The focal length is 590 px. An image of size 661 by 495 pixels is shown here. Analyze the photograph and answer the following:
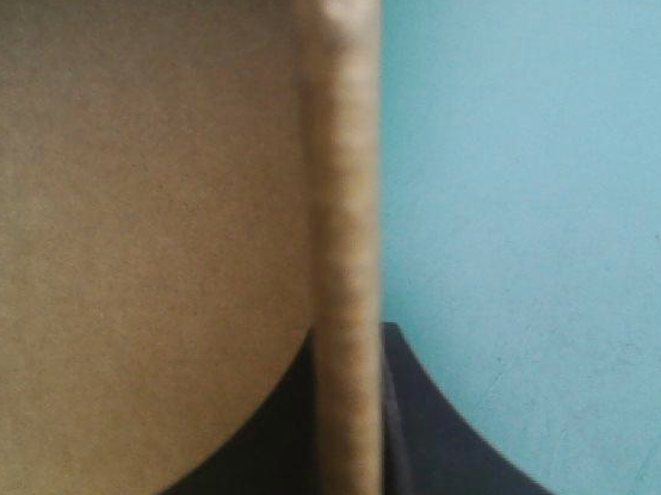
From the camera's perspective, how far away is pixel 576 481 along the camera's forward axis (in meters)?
0.32

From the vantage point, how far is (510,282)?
348 millimetres

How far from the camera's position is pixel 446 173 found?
37.2cm

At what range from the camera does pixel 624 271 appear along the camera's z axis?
13.36 inches

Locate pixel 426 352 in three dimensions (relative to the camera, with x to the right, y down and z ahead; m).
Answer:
(0.056, 0.061, 0.345)

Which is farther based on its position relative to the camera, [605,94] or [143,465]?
[605,94]

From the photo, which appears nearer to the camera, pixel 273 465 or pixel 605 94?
pixel 273 465

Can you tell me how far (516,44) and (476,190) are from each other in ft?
0.34

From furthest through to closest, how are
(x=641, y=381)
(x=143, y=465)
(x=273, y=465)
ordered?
(x=641, y=381) → (x=143, y=465) → (x=273, y=465)

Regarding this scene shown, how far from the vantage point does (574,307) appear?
339mm

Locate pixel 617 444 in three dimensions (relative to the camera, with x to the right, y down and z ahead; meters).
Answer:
(0.152, 0.104, 0.317)

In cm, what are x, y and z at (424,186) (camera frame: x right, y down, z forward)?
(6.0, -3.9, 37.2)

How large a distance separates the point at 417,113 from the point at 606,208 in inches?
5.14

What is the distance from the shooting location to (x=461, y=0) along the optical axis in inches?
15.00

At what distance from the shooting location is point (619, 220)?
348 millimetres

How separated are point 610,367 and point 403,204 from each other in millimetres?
149

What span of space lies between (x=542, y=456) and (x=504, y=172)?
16.5 centimetres

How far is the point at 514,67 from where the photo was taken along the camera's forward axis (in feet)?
1.25

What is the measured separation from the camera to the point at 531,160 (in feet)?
1.20

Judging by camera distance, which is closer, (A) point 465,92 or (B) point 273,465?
(B) point 273,465

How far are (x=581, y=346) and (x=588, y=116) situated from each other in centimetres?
14.4

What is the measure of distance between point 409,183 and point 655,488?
8.35 inches

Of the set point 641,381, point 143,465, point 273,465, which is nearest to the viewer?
point 273,465
